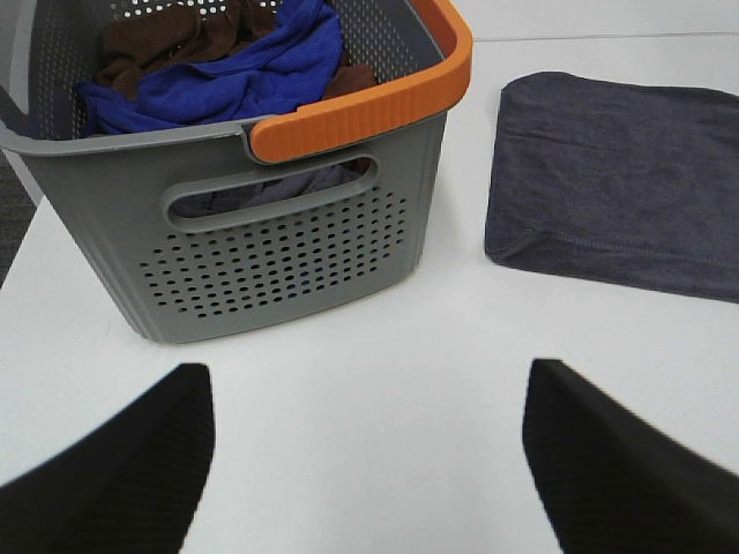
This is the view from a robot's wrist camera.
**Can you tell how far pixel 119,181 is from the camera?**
About 0.281 m.

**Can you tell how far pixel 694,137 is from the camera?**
About 0.576 m.

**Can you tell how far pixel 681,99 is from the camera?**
About 0.618 m.

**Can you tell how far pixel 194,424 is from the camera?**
About 0.107 m.

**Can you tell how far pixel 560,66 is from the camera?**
About 0.665 m.

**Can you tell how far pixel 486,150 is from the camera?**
About 0.564 m.

